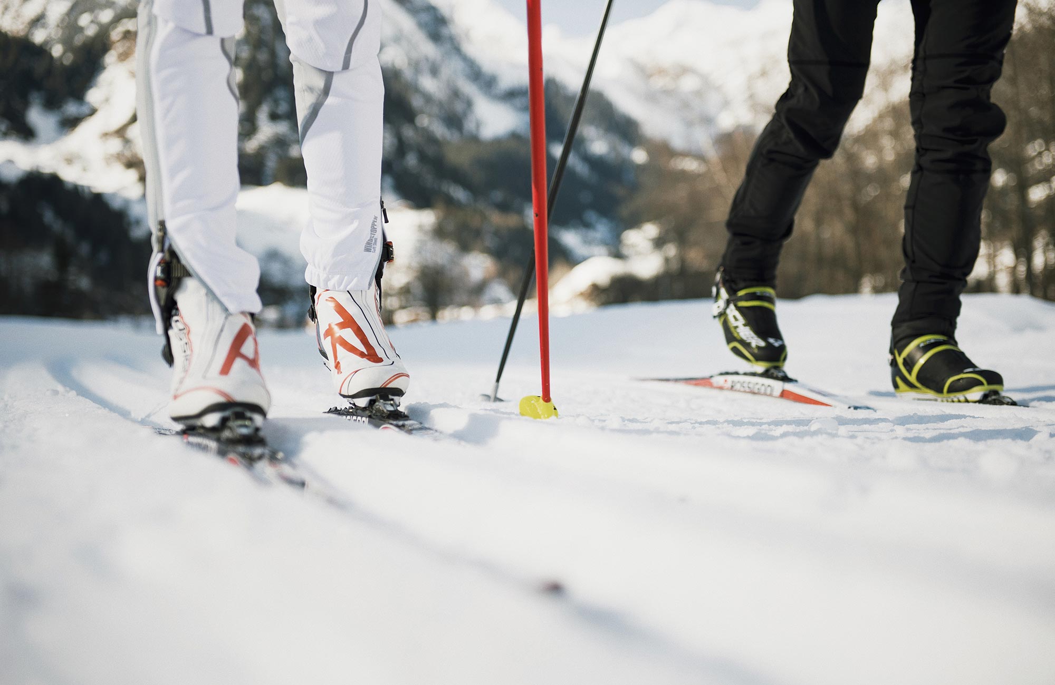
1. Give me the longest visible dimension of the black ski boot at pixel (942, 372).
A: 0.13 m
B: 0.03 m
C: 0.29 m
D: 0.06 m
C
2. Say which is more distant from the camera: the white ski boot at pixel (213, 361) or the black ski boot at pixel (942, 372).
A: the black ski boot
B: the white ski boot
A
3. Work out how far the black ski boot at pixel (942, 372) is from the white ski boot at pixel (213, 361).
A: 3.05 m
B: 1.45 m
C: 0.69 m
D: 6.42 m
B
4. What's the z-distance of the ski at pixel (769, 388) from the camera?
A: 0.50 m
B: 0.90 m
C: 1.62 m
C
